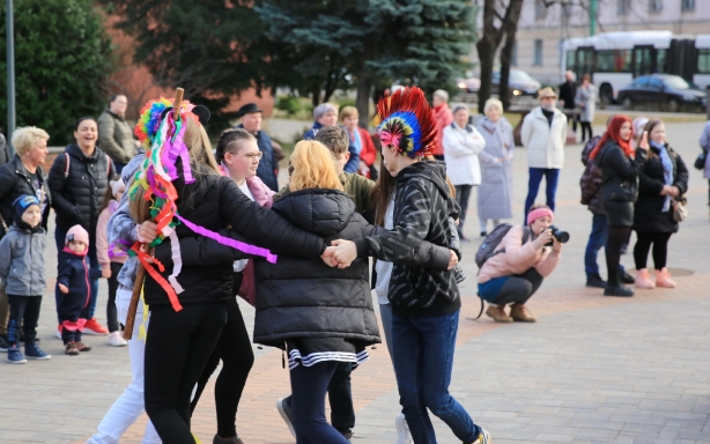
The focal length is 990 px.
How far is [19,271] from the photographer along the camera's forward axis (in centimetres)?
718

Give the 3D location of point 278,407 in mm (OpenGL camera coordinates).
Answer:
(-434, -1046, -5569)

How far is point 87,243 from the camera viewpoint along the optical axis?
297 inches

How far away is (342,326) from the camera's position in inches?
169

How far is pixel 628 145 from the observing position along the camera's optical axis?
990 centimetres

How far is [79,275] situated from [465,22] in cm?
1690

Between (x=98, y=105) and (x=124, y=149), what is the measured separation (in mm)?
9772

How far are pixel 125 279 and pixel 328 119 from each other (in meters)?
5.06

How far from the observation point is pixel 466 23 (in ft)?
75.7

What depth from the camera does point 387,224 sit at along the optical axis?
16.4 ft

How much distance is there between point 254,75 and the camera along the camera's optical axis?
24.3 metres

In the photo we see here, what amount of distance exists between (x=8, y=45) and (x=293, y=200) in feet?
34.5

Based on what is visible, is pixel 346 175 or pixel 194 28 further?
pixel 194 28

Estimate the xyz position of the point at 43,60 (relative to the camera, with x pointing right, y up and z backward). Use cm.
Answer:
(-619, 320, -1946)

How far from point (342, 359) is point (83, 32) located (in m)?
17.2

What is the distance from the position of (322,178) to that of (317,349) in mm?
746

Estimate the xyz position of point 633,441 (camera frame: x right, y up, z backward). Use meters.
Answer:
(1.57, -1.24, -5.64)

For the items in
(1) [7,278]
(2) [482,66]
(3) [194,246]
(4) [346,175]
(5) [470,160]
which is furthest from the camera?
(2) [482,66]

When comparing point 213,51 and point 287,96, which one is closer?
point 213,51

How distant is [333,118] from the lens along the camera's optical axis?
961 cm

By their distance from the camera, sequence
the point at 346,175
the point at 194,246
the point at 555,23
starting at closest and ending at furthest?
the point at 194,246
the point at 346,175
the point at 555,23

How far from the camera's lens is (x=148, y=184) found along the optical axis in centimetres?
436

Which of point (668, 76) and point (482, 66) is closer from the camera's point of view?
point (482, 66)
